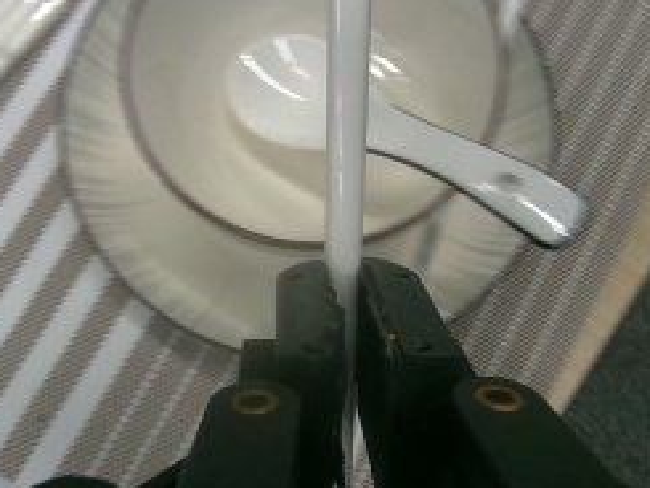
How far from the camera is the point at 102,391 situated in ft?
0.709

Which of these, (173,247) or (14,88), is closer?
(173,247)

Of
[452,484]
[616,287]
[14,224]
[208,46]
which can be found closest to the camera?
[452,484]

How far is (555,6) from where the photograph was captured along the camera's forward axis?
268 millimetres

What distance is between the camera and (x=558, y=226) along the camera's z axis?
15.1 cm

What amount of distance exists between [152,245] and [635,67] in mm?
222

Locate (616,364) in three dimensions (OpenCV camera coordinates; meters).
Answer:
(0.435, 0.182, 0.883)

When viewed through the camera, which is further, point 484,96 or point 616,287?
point 616,287

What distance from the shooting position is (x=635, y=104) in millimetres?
261

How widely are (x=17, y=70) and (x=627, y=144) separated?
0.264 m

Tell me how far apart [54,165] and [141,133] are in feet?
0.302

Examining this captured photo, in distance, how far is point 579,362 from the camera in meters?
0.255

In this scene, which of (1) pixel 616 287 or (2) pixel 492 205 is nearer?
(2) pixel 492 205

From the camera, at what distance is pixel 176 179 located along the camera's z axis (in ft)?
0.541

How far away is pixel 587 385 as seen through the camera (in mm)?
873

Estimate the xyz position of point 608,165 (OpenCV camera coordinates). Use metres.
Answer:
(0.120, -0.033, 0.254)

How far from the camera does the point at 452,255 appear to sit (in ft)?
0.736

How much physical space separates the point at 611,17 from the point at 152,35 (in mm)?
206

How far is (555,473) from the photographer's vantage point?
5.7 centimetres

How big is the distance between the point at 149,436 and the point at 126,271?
0.066 meters

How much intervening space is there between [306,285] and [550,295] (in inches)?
6.91

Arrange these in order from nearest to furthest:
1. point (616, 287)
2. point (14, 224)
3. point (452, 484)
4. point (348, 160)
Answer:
point (452, 484) < point (348, 160) < point (14, 224) < point (616, 287)

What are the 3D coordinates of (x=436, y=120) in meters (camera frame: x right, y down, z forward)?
(0.039, -0.043, 0.208)
